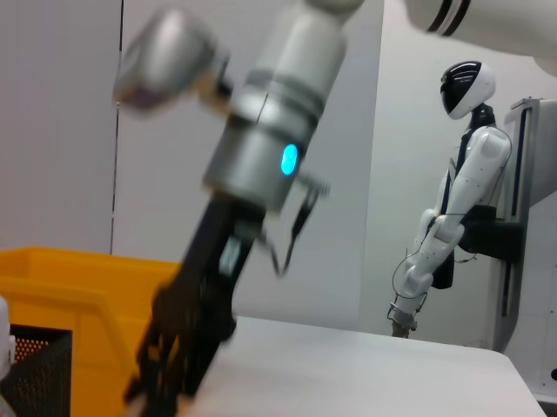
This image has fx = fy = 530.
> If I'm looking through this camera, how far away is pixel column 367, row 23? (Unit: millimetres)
777
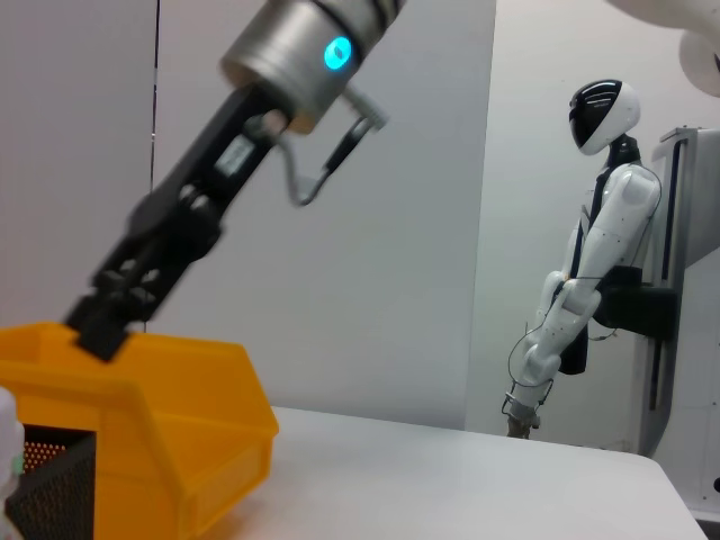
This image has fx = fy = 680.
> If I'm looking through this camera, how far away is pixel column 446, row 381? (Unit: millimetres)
803
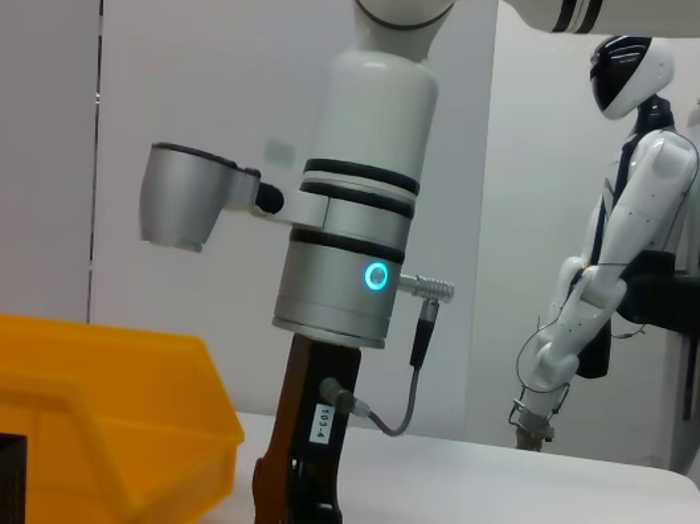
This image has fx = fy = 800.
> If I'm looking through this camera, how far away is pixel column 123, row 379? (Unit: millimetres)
538
